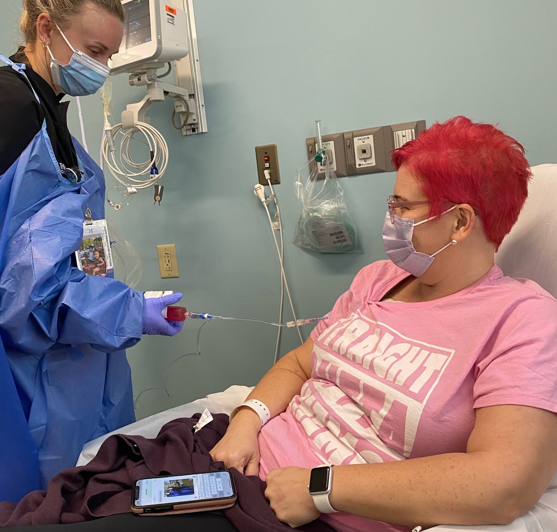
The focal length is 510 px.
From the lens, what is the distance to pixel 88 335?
1.23 m

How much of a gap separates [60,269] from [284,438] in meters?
0.66

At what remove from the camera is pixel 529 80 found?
1541 mm

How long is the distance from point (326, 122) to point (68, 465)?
1.32m

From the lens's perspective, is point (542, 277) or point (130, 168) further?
point (130, 168)

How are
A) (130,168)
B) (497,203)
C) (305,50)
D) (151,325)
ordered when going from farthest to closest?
(130,168) > (305,50) > (151,325) > (497,203)

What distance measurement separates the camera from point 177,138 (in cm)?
205

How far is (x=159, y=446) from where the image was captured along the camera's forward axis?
3.89ft

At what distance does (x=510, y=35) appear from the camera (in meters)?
1.54

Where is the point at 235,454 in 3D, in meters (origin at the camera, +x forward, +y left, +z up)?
(1.14, 0.10, -0.42)

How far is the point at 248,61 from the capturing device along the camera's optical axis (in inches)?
73.9

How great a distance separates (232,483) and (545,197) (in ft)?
3.20

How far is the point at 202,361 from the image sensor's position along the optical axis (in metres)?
2.18

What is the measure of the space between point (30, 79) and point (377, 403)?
1.15 m

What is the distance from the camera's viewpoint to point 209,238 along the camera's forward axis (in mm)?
2072

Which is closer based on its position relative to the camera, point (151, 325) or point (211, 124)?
point (151, 325)

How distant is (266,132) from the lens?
6.22ft

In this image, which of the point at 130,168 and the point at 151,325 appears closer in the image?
the point at 151,325

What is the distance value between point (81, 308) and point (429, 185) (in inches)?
33.1

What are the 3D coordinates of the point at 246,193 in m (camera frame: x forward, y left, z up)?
(1.97, 0.12, 0.28)

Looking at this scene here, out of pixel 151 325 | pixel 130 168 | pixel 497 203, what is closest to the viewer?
pixel 497 203

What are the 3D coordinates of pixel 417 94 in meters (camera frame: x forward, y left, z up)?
(1.66, -0.45, 0.55)

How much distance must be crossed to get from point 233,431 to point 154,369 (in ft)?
3.82
